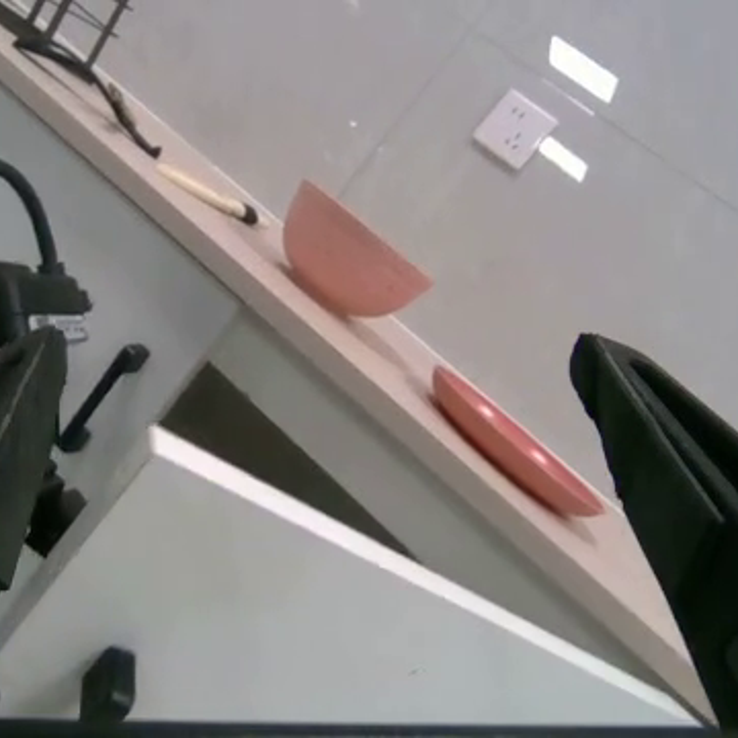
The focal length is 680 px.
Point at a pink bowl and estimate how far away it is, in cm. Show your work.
Position in the image: (351, 273)
Opposite edges: (288, 219), (396, 309)
Span in the image = √((396 - 288)² + (309 - 219)²) = 141 px
True span ≈ 12.2 cm
Depth = focal length × true span / span in the image = 680 × 12.2 / 141 = 58.8 cm
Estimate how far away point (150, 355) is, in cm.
50.9
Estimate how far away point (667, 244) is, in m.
0.903
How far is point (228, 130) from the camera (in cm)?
111.0
